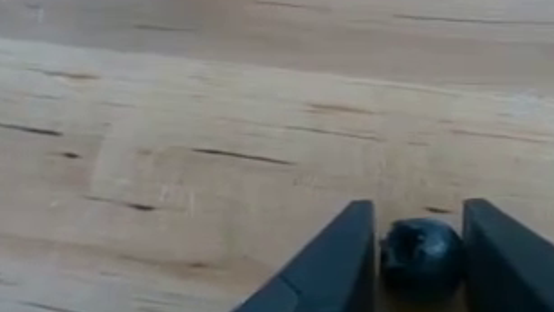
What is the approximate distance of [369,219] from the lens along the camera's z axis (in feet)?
0.315

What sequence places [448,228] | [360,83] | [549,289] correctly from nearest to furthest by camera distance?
[549,289], [448,228], [360,83]

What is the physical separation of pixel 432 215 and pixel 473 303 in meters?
0.021

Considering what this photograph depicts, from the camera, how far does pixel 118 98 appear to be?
12.9 cm

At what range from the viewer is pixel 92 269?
11.8cm

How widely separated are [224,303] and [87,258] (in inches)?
1.11

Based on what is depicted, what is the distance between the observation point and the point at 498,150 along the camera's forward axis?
11.2cm

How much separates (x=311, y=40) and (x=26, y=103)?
6.2cm

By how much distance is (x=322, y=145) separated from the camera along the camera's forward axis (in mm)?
118

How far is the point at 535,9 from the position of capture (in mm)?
120

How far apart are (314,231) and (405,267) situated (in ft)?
0.072

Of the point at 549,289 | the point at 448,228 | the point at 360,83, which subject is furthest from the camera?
the point at 360,83

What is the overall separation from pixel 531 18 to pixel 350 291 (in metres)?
0.082

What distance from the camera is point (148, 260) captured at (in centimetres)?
11.6

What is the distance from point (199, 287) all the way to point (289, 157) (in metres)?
0.030

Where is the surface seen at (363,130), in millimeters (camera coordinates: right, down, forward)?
(18, -5, 118)

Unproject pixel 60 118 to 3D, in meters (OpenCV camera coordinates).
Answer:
(-0.044, -0.008, 0.130)

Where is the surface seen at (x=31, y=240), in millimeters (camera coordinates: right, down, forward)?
(-46, 16, 122)

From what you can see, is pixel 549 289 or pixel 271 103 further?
pixel 271 103

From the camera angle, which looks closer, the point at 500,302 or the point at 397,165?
the point at 500,302

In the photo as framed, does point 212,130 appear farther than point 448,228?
Yes

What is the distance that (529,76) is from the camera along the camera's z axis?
115 millimetres

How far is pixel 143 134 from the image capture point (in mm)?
125
